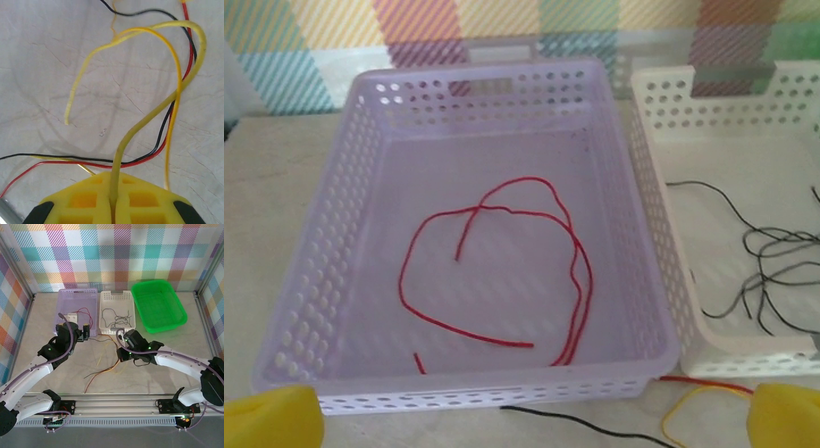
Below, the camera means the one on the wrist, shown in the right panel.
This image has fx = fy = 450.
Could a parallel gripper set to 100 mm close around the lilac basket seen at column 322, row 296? No.
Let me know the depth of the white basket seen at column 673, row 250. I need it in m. Approximately 0.310 m.
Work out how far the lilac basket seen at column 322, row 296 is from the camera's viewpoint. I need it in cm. Approximately 34.0 cm.
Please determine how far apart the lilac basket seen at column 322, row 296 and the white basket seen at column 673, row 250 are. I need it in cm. Approximately 26.3 cm.
